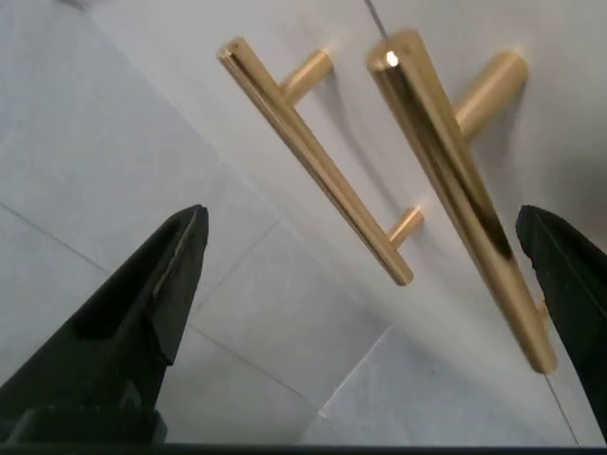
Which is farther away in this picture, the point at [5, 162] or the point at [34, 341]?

point at [34, 341]

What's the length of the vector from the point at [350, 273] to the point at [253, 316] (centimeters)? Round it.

18

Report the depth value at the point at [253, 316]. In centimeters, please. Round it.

67

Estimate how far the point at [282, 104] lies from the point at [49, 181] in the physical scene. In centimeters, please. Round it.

43

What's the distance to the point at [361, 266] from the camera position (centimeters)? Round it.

50

